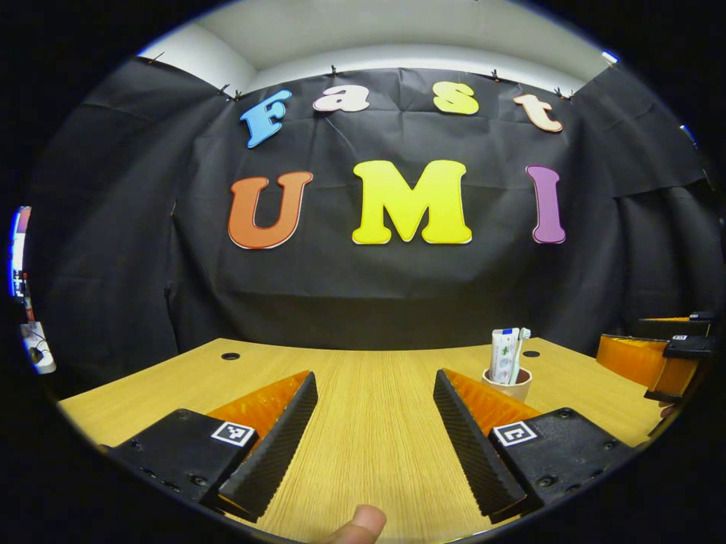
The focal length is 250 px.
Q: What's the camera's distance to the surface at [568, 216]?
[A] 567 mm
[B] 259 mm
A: A
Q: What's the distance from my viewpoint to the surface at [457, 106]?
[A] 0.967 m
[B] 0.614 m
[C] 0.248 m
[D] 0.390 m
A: B
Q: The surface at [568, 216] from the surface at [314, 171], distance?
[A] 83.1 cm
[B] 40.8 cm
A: A
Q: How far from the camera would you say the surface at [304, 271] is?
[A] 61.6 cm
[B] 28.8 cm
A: A
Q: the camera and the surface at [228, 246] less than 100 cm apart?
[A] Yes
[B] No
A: A
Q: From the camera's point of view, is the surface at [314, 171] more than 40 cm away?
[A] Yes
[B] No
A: A
